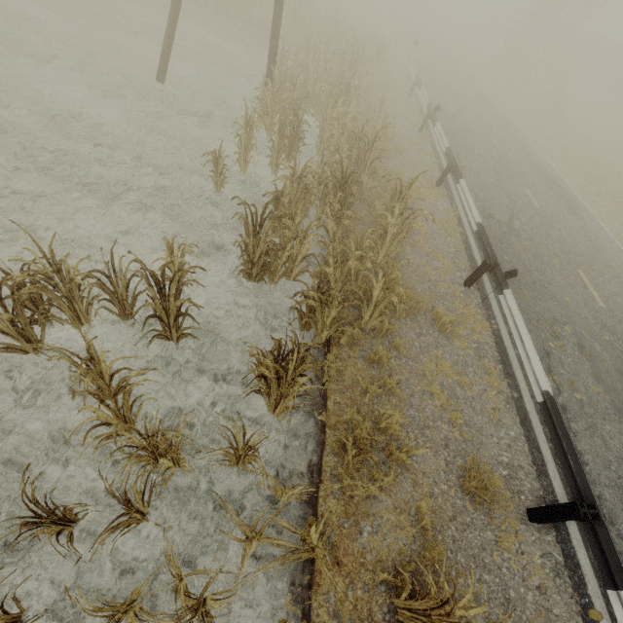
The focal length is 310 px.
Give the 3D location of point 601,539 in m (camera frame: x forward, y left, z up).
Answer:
(3.99, -3.71, -2.93)

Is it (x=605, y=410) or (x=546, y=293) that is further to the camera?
(x=546, y=293)

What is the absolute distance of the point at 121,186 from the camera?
7.37 metres

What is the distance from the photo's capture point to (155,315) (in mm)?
4426

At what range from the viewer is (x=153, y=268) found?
617 centimetres

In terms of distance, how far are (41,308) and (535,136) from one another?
26.7 m

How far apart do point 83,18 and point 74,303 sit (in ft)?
51.5

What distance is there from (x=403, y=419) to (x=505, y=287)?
4.02 metres

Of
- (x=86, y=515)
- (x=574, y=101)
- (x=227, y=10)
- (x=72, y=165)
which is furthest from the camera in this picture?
(x=574, y=101)

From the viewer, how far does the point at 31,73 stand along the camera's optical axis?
9328 mm

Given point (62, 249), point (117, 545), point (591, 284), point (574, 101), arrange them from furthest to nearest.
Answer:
1. point (574, 101)
2. point (591, 284)
3. point (62, 249)
4. point (117, 545)

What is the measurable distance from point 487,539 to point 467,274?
19.5 ft

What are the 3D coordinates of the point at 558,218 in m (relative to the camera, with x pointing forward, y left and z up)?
(11.77, -9.32, 3.51)

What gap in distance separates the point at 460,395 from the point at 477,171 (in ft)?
35.0

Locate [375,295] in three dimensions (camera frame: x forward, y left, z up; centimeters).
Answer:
(526, -108, 27)

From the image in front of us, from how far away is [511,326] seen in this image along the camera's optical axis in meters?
6.43

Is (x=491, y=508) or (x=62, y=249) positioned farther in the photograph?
(x=62, y=249)

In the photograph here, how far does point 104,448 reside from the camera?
4.20 m

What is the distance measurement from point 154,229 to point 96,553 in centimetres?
569

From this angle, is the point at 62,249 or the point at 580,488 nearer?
the point at 580,488

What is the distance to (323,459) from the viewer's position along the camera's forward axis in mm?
4648

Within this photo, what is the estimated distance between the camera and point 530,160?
1561cm

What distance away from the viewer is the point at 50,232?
6.08 meters
